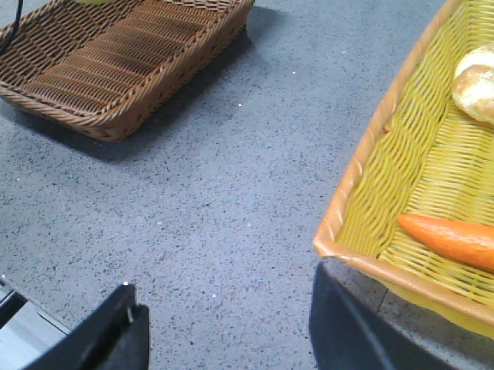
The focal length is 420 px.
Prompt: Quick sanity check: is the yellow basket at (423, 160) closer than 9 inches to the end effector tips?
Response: No.

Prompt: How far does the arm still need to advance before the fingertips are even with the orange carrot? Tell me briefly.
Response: 6.6 inches or so.

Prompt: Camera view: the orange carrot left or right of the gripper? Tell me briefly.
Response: Right, as far as I can tell.

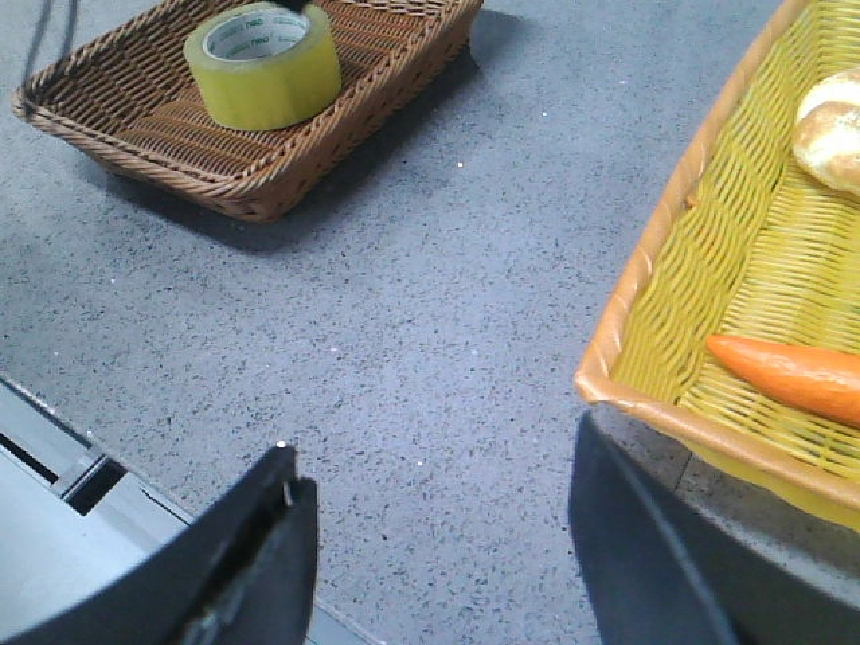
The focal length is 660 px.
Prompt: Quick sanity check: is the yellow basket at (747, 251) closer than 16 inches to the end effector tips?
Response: Yes.

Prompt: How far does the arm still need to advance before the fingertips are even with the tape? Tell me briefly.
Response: 16.0 inches or so.

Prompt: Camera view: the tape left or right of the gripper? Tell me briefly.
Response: Left, as far as I can tell.

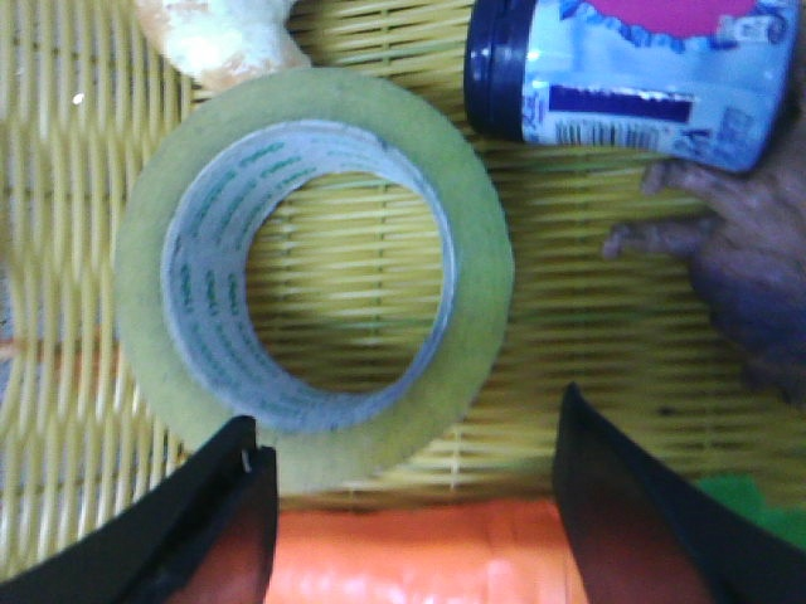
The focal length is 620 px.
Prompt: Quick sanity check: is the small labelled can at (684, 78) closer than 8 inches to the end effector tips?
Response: Yes.

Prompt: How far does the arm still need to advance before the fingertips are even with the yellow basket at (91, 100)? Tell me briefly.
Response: 4.5 inches or so.

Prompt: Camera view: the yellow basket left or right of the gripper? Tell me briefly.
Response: Left, as far as I can tell.

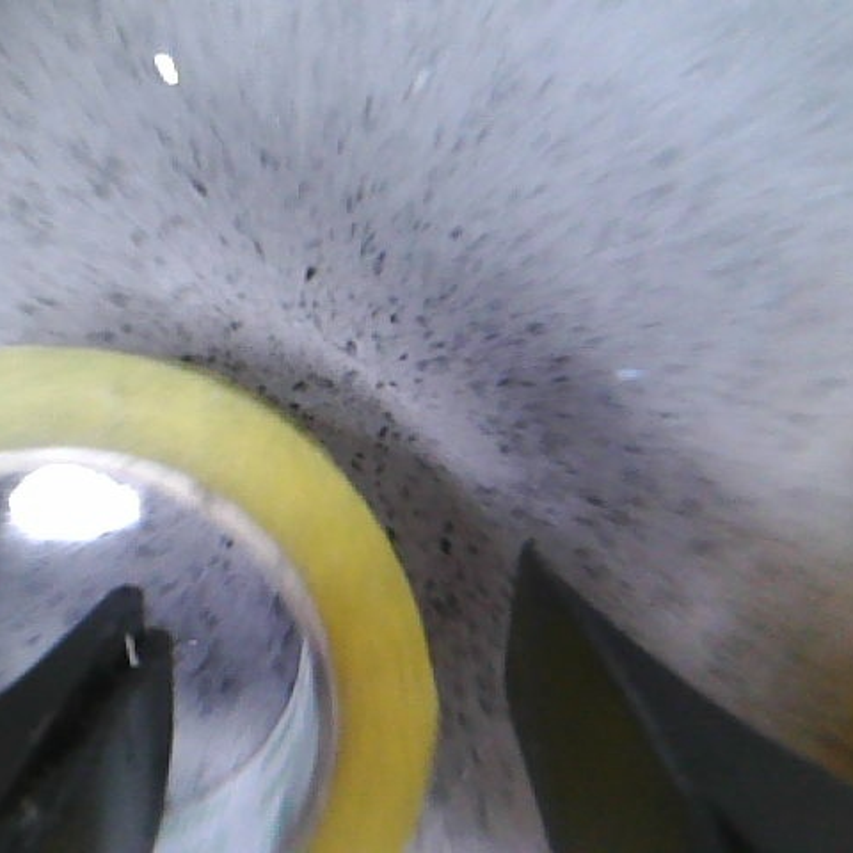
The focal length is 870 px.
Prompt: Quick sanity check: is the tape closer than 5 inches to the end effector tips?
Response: Yes.

